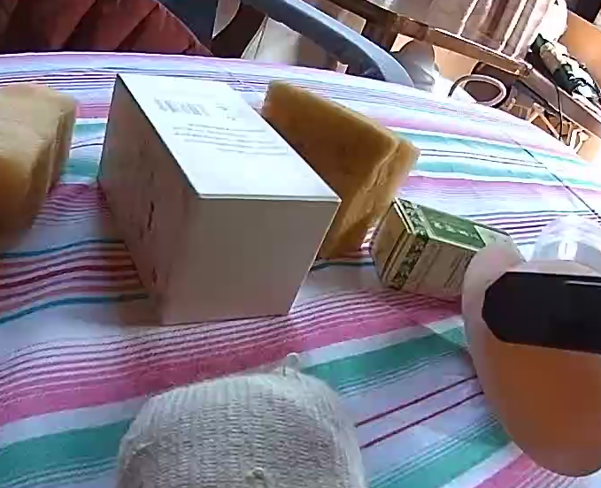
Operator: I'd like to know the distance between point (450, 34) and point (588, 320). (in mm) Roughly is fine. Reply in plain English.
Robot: Just about 967 millimeters.
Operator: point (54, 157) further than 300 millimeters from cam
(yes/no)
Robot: no
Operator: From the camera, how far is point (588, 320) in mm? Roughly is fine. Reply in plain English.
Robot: Roughly 118 millimeters from the viewpoint.
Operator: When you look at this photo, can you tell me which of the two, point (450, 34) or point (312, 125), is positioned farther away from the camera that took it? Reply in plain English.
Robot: Point (450, 34), I'd say.
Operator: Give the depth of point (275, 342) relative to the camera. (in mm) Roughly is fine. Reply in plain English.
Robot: About 185 millimeters.
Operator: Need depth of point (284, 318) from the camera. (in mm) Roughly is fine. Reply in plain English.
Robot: Somewhere near 197 millimeters.
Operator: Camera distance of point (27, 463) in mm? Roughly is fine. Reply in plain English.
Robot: Roughly 114 millimeters from the viewpoint.
